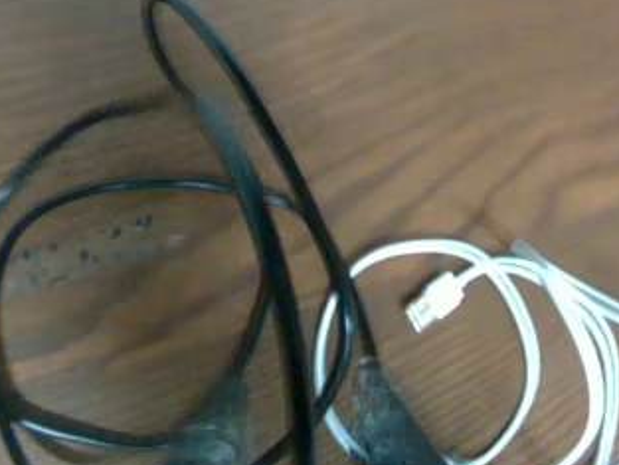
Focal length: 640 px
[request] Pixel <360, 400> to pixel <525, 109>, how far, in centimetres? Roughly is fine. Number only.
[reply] 18
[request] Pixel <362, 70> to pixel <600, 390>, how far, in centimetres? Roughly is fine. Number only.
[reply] 19
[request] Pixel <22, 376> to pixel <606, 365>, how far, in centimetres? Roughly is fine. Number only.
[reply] 25
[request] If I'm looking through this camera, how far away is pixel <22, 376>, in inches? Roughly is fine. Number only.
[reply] 9
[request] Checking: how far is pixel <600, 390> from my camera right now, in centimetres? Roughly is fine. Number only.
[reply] 30
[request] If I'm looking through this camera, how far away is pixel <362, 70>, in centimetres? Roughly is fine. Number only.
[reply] 32
